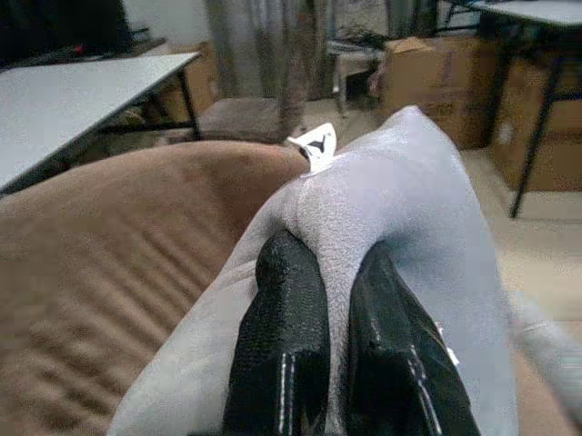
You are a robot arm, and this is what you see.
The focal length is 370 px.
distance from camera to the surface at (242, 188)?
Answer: 62.8 cm.
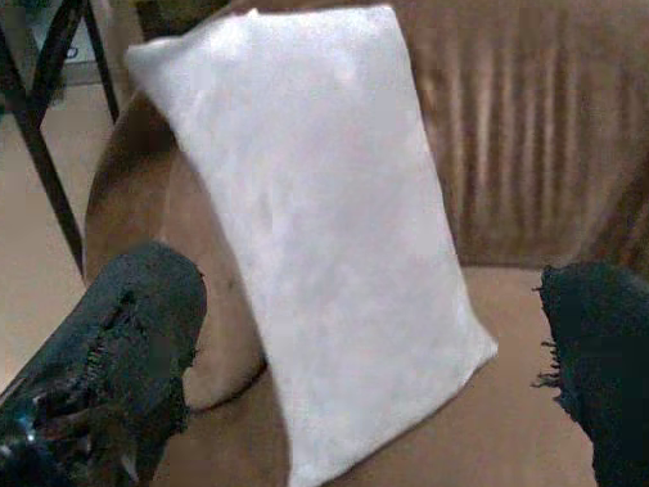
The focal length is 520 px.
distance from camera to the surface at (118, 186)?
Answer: 46.4 cm.
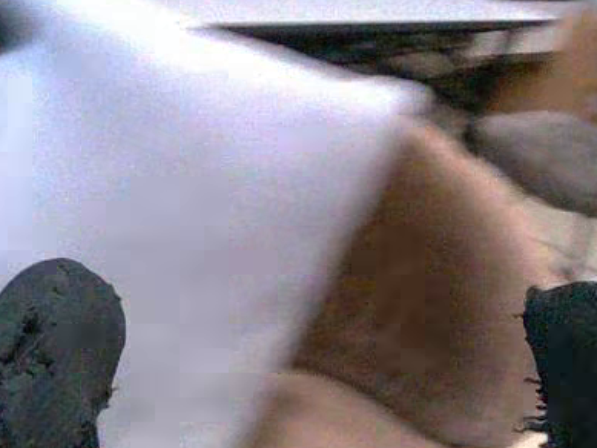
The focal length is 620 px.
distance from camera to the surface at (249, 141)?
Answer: 35.4 cm.
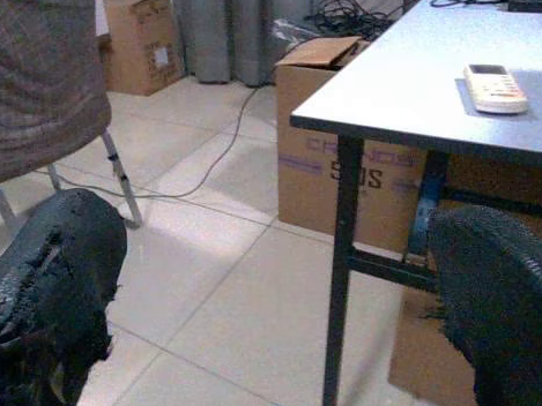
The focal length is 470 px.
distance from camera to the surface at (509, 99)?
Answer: 49.4 cm.
